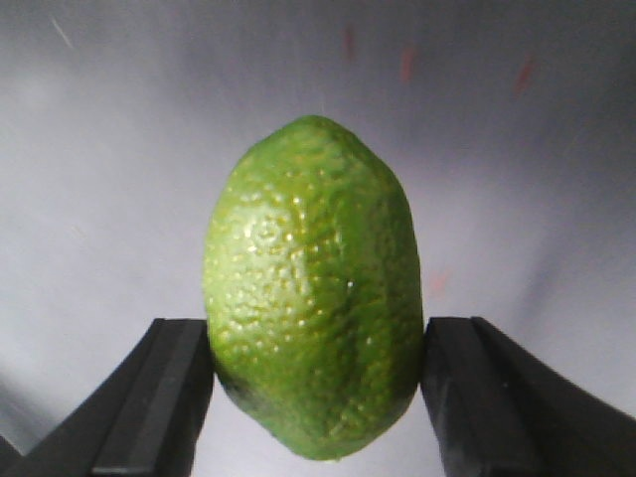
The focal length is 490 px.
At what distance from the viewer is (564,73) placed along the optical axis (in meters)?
0.31

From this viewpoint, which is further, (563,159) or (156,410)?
(563,159)

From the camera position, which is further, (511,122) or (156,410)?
(511,122)

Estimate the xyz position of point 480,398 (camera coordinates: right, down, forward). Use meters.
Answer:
(0.030, 0.032, 0.089)

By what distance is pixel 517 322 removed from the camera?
0.984 ft

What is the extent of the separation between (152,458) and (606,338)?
281mm

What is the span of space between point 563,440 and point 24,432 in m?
0.50

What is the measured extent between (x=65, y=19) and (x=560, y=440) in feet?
1.97

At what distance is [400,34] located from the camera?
1.197ft

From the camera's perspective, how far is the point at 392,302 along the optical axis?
0.348ft

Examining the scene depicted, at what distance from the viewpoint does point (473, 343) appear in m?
0.11

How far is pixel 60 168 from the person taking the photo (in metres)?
0.49

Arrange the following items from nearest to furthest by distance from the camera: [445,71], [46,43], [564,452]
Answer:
[564,452], [445,71], [46,43]

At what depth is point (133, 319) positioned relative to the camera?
41.9cm

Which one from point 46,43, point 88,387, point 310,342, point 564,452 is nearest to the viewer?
point 564,452

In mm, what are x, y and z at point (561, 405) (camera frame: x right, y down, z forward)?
(40, 30, 80)

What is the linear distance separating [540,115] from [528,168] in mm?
35

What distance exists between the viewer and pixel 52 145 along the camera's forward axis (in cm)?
50.1

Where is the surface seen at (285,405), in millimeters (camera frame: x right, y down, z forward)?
(-7, 41, 109)

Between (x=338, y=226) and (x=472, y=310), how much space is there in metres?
0.24

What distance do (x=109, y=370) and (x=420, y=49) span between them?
36.1 cm

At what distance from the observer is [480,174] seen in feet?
1.06

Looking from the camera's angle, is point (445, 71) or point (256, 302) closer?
point (256, 302)
